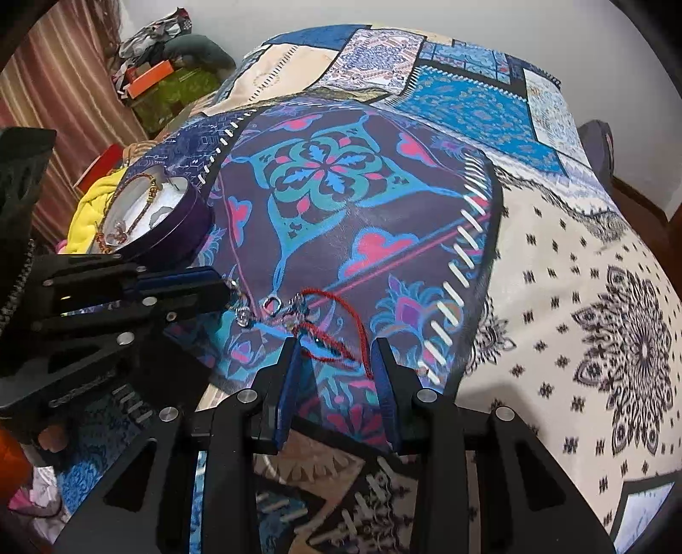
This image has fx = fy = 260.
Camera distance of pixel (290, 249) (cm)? 14.3 cm.
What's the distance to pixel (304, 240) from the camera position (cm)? 14.2 cm.
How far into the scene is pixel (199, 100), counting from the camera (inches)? 32.6 in.
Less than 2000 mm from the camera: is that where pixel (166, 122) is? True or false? True.
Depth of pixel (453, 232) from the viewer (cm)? 12.5 cm.
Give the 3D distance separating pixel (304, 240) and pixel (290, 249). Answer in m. 0.009 m.
